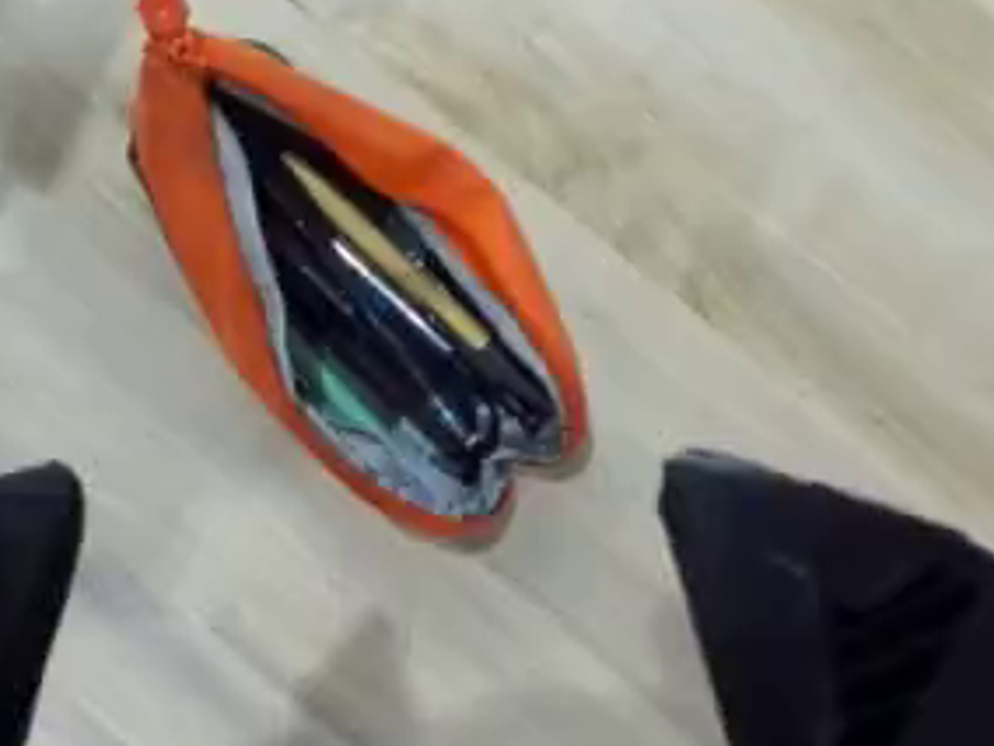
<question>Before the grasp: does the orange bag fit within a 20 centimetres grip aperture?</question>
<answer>Yep</answer>
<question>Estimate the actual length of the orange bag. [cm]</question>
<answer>21 centimetres</answer>
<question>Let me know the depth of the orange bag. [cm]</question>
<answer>49 centimetres</answer>
